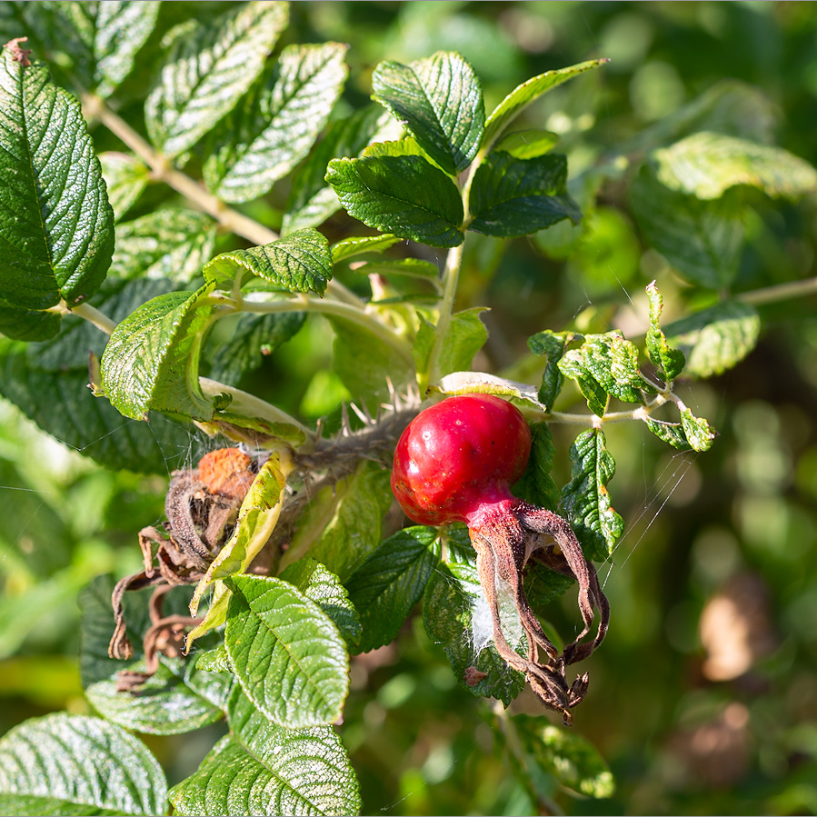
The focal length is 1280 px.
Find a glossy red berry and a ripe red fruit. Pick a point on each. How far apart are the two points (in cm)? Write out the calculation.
Glossy red berry: pixel (459, 458), depth ~ 19.9 cm
Ripe red fruit: pixel (499, 524), depth ~ 19.6 cm
Difference in the image plane ~ 1.2 cm
Depth difference = 19.9 - 19.6 = 0.3 cm
Straight-line distance = sqrt(difference in the image plane**2 + depth difference**2) = sqrt(1.2**2 + 0.3**2) = 1.2 cm
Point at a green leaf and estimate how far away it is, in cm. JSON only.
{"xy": [28, 191], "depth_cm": 21.9}
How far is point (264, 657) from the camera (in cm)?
20.1
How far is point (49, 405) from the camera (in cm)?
26.7
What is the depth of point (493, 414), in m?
0.203
